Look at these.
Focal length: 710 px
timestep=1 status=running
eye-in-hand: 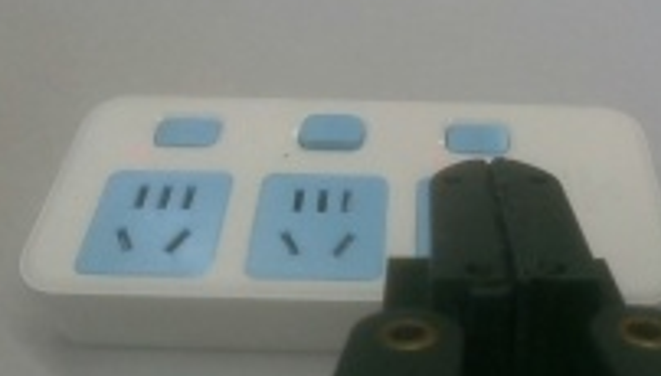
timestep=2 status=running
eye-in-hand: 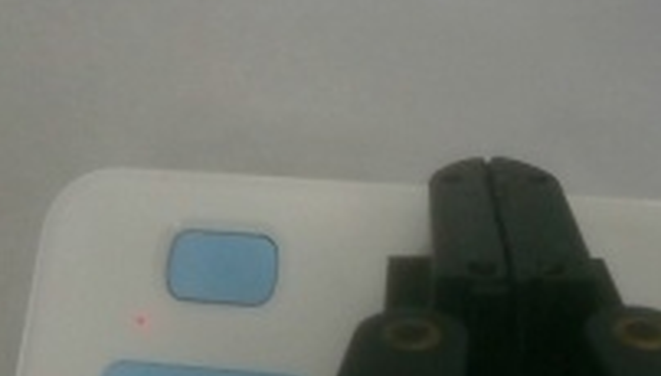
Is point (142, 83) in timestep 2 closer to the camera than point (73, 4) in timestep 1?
Yes.
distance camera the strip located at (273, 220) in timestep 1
Approx. 18.9 centimeters.
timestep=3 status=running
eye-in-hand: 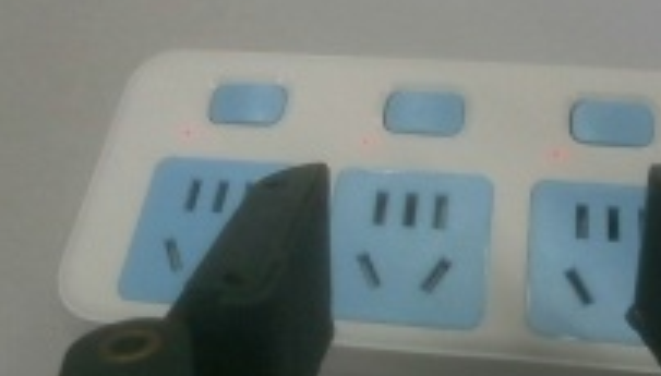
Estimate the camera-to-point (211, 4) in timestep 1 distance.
Approx. 30.2 centimeters.
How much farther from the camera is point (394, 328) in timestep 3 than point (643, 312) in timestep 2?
6.8 centimeters.
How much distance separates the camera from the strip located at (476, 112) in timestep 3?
Approx. 15.9 centimeters.
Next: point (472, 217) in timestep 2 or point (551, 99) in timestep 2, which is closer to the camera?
Point (472, 217) in timestep 2.
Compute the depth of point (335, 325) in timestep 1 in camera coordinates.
Approx. 18.1 centimeters.
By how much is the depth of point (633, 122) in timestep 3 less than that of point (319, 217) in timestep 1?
3.8 centimeters.
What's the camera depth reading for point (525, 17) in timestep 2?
Approx. 14.6 centimeters.
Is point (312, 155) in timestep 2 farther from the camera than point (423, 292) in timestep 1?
Yes.
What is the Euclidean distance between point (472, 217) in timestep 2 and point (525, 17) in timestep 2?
Approx. 7.5 centimeters.
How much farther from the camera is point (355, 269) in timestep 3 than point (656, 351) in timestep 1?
8.2 centimeters.
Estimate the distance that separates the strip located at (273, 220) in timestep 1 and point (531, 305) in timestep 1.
Approx. 11.9 centimeters.
